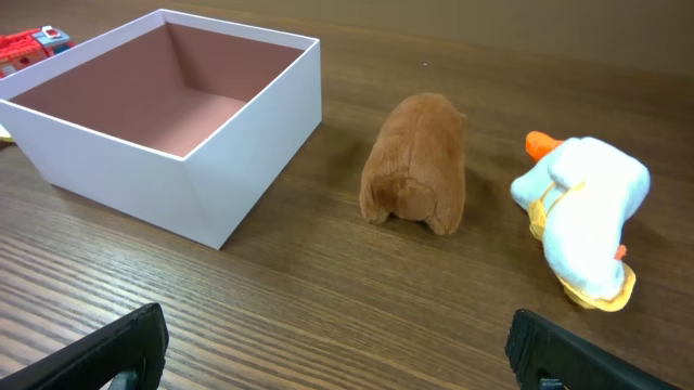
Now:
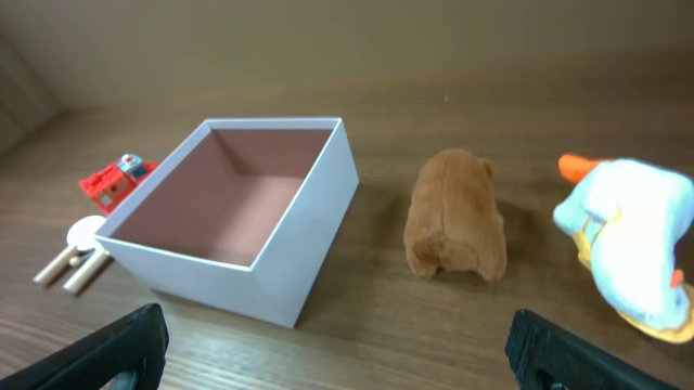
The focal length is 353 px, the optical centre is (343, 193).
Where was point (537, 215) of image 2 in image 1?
[495, 185]
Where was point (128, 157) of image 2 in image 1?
[51, 29]
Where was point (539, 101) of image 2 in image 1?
[513, 86]
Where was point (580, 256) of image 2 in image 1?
[533, 223]
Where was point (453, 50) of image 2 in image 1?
[441, 19]
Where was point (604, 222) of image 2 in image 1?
[566, 189]
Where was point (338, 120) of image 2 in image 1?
[315, 41]
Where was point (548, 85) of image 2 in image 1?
[523, 74]
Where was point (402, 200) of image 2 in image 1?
[363, 147]
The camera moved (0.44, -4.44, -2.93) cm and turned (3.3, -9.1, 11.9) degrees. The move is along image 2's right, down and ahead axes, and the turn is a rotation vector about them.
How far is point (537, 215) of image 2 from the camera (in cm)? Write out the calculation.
Same point in image 1: (495, 185)
Lens distortion: small
Corrected for the turn = (495, 185) rotated by (-3.3, 9.1, -11.9) degrees = (563, 165)
Disparity in y = 165 - 215 = -50 px
Pixels from centre = 165 - 193 = -28 px
Depth = (focal length · move down - pixels from centre · move ahead) / disparity = (353 · (-4.44) - (-28) · (-2.93)) / (-50) = (-1567.32 - 82.04) / (-50) = -1649.36 / (-50) = 33.0 cm
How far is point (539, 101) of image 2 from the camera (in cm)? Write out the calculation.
Same point in image 1: (513, 86)
Lens distortion: small
Corrected for the turn = (513, 86) rotated by (-3.3, 9.1, -11.9) degrees = (557, 58)
Disparity in y = 58 - 101 = -43 px
Pixels from centre = 58 - 193 = -135 px
Depth = (focal length · move down - pixels from centre · move ahead) / disparity = (353 · (-4.44) - (-135) · (-2.93)) / (-43) = (-1567.32 - 395.55) / (-43) = -1962.87 / (-43) = 45.6 cm
